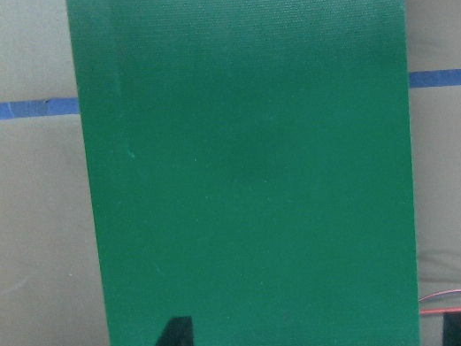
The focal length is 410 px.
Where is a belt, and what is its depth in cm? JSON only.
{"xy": [247, 140], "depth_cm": 18.7}
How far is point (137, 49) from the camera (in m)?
0.18
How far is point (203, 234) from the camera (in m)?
0.19
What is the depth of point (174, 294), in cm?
19.3
